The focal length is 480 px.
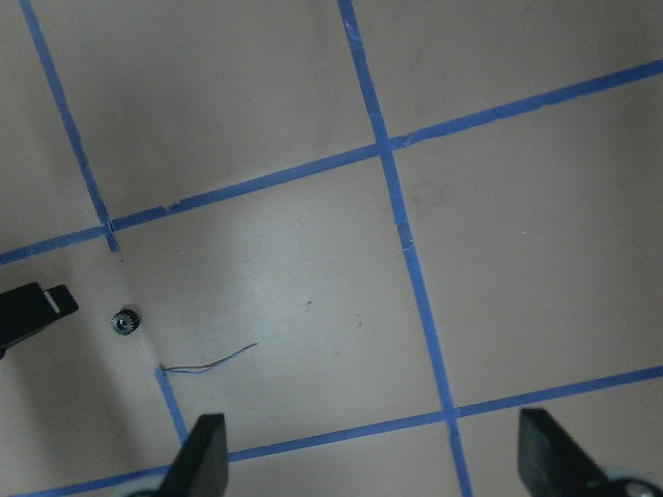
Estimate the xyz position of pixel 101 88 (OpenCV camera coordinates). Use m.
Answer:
(-0.189, -0.130, 0.392)

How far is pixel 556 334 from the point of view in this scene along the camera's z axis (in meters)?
0.40

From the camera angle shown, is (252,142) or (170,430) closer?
(252,142)

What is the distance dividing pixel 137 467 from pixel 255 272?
0.24 m

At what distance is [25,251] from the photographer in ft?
1.41

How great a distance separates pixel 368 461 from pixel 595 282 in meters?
0.25

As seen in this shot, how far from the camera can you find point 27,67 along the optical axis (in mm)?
393

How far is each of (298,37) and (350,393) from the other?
0.990ft

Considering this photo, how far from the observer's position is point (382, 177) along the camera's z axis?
15.22 inches

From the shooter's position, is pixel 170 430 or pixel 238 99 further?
pixel 170 430

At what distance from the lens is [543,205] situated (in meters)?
0.38

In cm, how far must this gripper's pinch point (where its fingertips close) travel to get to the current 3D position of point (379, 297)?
25.1

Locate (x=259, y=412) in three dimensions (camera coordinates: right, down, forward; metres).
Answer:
(-0.068, 0.151, 0.445)

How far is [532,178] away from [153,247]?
319 mm

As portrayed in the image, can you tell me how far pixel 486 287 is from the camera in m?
0.40

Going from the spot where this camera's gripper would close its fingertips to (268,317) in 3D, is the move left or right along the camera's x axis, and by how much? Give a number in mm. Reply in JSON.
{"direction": "left", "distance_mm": 69}

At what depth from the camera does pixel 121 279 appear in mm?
427

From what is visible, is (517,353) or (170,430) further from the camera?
(170,430)

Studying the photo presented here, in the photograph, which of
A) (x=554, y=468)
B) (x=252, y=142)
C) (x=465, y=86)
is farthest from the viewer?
(x=252, y=142)

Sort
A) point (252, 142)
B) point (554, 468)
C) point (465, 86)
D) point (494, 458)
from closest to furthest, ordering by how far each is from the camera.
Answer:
1. point (554, 468)
2. point (465, 86)
3. point (252, 142)
4. point (494, 458)

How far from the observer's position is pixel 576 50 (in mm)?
353

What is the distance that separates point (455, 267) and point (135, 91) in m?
0.30

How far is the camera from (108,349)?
0.44 metres

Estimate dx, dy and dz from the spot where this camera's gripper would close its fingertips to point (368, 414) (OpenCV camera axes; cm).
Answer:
(1.9, 9.3, 27.5)

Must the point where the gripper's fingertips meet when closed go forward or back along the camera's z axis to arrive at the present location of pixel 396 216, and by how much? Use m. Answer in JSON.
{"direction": "forward", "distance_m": 0.233}

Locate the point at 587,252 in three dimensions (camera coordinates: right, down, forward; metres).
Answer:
(0.203, 0.003, 0.385)

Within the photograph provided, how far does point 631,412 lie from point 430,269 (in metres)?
0.21
